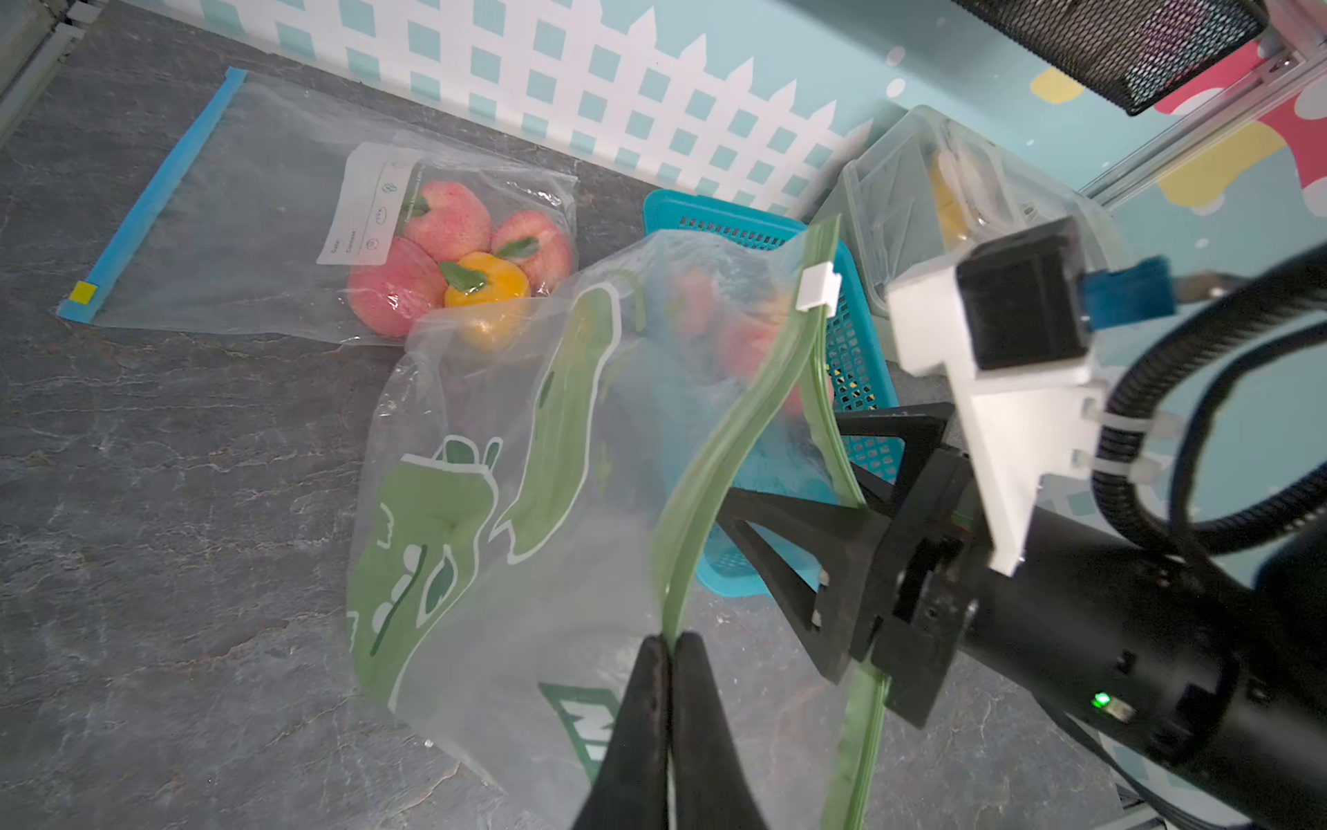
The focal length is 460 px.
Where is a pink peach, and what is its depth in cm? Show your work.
Location: (398, 289)
Opposite edges: (359, 317), (431, 258)
Span in pixels = sqrt((431 - 359)**2 + (317 - 258)**2) = 93 px
Actual span ~ 6.8 cm
Distance = focal length * actual span / span in pixels = 460 * 6.8 / 93 = 33.6 cm
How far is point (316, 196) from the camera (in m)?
0.418
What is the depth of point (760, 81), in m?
0.547
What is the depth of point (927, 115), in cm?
53.3
